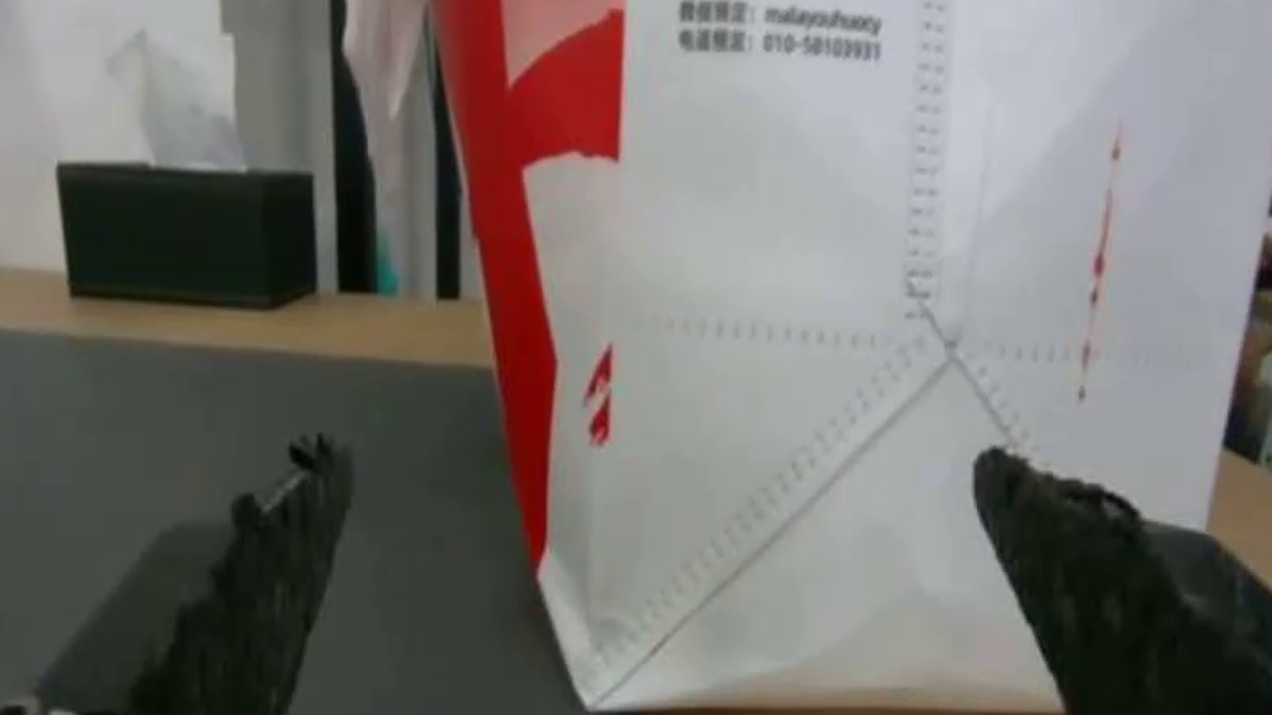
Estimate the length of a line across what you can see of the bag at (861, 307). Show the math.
Actual size ≈ 23.2 cm
Endpoints: (487, 307), (1250, 307)
Size in pixels = 1250 − 487 = 763 px
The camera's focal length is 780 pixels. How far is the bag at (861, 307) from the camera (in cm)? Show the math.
Distance from the camera = focal length × actual size / size in pixels = 780 × 23.2 / 763 = 23.7 cm
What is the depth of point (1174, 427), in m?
0.227
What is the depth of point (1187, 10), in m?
0.208
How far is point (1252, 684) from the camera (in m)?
0.077
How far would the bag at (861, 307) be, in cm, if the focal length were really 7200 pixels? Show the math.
Distance from the camera = focal length × actual size / size in pixels = 7200 × 23.2 / 763 = 218.9 cm
